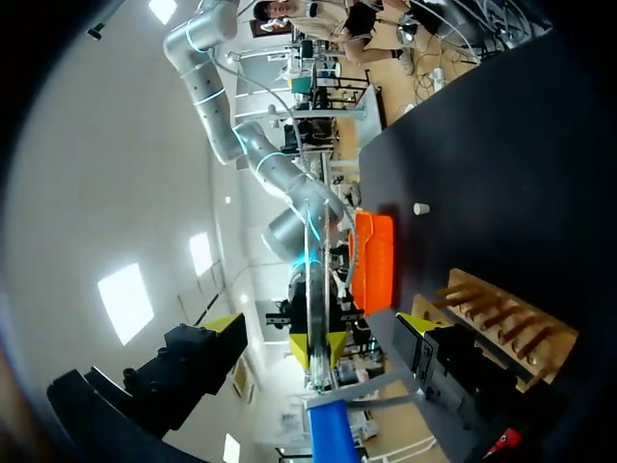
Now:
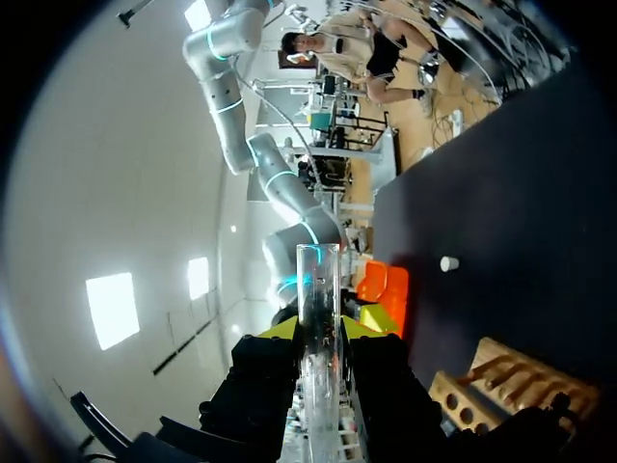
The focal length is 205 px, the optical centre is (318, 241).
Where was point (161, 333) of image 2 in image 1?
[175, 315]
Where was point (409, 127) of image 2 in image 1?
[391, 84]
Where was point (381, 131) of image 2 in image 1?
[363, 89]
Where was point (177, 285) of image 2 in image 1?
[183, 265]
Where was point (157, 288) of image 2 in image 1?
[164, 272]
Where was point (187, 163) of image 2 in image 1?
[174, 146]
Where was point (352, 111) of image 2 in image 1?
[333, 71]
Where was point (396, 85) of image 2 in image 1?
[375, 45]
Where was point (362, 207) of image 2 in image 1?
[351, 163]
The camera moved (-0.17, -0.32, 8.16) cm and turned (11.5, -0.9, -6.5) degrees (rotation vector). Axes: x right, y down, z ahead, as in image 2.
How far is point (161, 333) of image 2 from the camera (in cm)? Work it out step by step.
In image 1: (175, 315)
Lens distortion: too large to triangulate
Depth by eye ≈ 169.1 cm
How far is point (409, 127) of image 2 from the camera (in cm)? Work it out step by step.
In image 1: (391, 84)
Lens distortion: too large to triangulate
Depth by eye ≈ 167.7 cm
